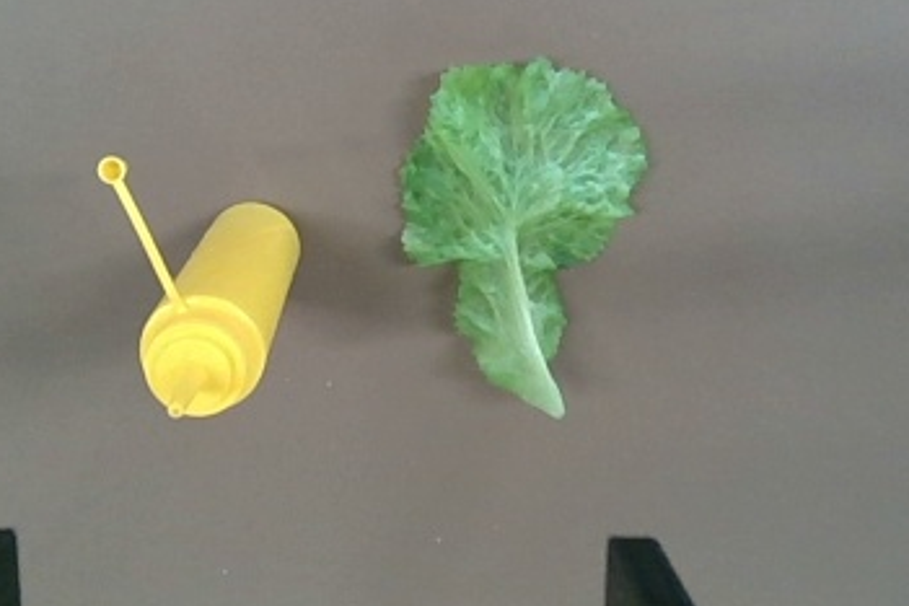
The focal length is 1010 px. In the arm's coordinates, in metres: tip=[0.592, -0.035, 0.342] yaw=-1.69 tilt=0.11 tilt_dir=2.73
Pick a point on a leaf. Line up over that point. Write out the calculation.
Leaf: pixel (516, 205)
Going straight down, the gripper lands at: (379, 165)
Offset right in the picture ≈ 0.066 m
Offset up in the picture ≈ -0.015 m
Picture right, in the arm's axes = (cos(yaw), sin(yaw)) = (cos(-1.69), sin(-1.69)) = (-0.119, -0.993)
Picture up, in the arm's axes = (-sin(yaw), cos(yaw)) = (0.993, -0.119)
Move = offset right × picture right + offset up × picture up = 0.066 × (-0.119, -0.993) + (-0.015) × (0.993, -0.119) = (-0.023, -0.064) m
Target = tip + move = (0.592, -0.035) + (-0.023, -0.064) = (0.569, -0.099) m
Length of the move = √((-0.023)² + (-0.064)²) = 0.068 m
Lined up before moving (within 0.02 m)? 0.068 ≥ 0.02, so no
